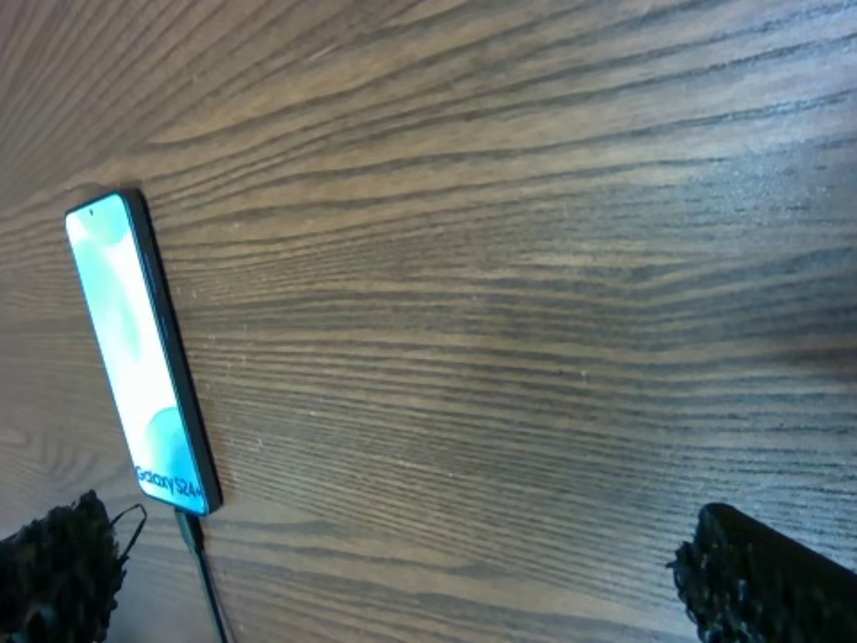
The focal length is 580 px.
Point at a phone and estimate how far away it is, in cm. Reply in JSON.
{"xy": [108, 222], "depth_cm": 26.5}
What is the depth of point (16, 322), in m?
0.407
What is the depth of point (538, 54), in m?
0.132
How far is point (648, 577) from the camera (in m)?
0.147
